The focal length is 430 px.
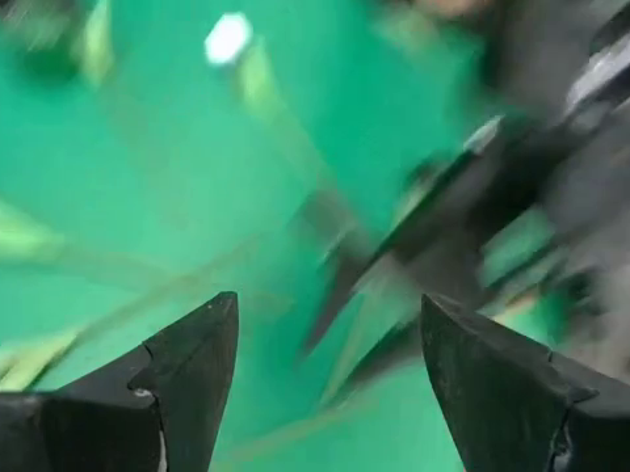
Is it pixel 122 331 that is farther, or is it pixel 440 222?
pixel 122 331

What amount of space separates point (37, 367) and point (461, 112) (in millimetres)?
625

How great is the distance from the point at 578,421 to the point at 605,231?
0.20 meters

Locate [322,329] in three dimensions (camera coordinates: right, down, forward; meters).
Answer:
(0.004, 0.065, 0.296)

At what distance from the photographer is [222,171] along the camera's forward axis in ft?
1.44

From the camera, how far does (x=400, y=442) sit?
0.38 metres

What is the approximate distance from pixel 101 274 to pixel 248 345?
0.14m

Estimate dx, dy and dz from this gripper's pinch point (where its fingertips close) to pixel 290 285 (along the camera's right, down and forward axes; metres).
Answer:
(-0.025, 0.027, 0.297)

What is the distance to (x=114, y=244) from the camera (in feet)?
1.17

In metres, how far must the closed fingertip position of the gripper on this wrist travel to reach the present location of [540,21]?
0.26

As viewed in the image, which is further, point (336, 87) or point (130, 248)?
point (336, 87)

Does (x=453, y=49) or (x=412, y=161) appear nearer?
(x=412, y=161)

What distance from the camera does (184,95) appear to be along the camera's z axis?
466 mm

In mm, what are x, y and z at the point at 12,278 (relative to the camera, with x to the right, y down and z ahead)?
(-237, 33, 311)

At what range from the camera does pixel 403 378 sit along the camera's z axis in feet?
1.34

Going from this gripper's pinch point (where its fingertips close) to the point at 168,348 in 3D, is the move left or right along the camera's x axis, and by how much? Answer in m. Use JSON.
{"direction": "left", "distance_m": 0.026}

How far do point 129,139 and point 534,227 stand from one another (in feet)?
1.19

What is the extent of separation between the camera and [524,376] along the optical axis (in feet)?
0.23

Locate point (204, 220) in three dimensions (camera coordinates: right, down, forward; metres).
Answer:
(-0.108, -0.015, 0.403)

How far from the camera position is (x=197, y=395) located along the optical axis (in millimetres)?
80

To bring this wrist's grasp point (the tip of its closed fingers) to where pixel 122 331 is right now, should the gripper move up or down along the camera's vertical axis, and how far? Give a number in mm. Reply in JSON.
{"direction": "down", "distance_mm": 56}

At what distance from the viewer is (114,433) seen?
47 millimetres

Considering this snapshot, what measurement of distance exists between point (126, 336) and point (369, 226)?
277mm

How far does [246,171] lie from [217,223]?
0.245 ft

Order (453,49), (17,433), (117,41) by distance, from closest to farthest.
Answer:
(17,433), (117,41), (453,49)

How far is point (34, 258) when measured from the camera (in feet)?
1.06

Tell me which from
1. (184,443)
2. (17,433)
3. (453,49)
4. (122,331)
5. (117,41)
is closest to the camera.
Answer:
(17,433)
